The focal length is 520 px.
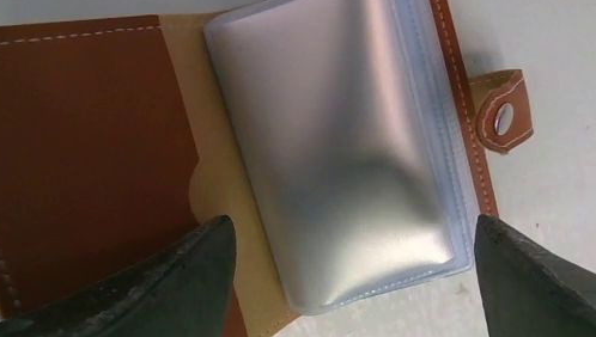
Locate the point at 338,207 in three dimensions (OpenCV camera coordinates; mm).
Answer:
(13, 12, 155)

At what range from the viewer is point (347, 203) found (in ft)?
0.51

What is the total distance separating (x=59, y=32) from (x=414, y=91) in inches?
3.60

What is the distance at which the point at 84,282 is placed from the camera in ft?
0.38

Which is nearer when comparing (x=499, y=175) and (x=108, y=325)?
(x=108, y=325)

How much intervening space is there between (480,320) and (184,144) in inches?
4.90

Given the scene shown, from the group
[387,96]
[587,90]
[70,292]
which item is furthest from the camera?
[587,90]

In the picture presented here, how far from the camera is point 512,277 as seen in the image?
109 millimetres

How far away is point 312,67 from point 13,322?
92 millimetres

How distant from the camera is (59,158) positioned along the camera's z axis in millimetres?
114

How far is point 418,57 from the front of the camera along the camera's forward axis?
0.517ft

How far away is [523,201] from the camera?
0.587 feet

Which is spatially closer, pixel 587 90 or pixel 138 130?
pixel 138 130

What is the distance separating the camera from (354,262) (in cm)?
15.9

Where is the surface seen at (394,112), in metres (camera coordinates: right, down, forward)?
(0.028, -0.016, 0.144)

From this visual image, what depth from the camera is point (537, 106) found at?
174 mm

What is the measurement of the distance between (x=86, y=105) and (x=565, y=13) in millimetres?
154

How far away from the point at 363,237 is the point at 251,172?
0.04 m

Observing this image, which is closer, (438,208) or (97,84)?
(97,84)

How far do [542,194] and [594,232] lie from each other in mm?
26

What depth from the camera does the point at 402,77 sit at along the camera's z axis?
0.14 metres

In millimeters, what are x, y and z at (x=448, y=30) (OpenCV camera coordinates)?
(50, -46, 166)

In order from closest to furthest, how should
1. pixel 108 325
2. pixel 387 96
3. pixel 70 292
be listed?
pixel 108 325, pixel 70 292, pixel 387 96
